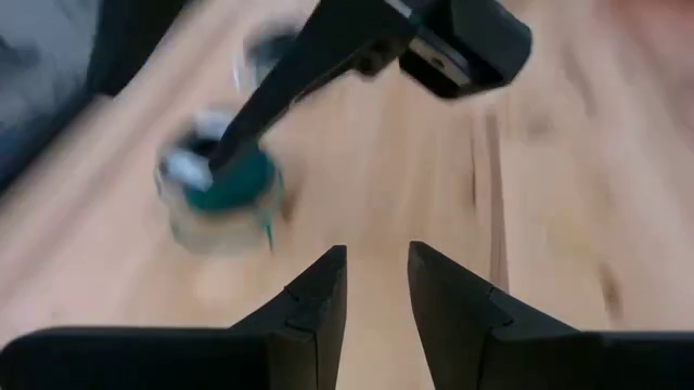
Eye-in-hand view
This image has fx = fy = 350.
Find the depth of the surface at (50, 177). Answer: 27.8 centimeters.
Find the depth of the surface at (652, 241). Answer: 19.7 centimeters.
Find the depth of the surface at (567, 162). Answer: 23.5 centimeters.
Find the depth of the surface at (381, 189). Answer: 23.8 centimeters.
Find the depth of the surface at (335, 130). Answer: 27.6 centimeters.
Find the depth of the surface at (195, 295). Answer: 20.2 centimeters.
